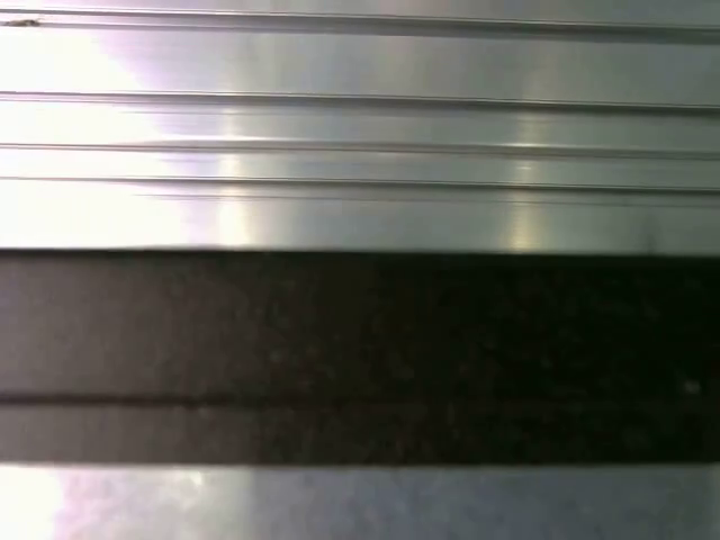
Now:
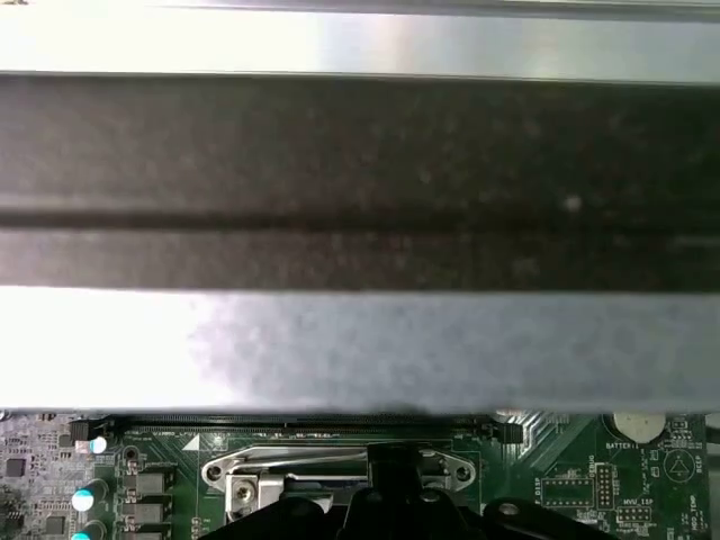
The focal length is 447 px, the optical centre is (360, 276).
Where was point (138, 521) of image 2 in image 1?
out of view
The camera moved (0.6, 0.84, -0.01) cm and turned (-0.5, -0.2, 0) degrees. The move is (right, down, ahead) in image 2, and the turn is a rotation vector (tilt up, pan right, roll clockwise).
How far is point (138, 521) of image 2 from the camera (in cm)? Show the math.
In image 1: out of view, so can't triangulate
Depth: about 15.9 cm
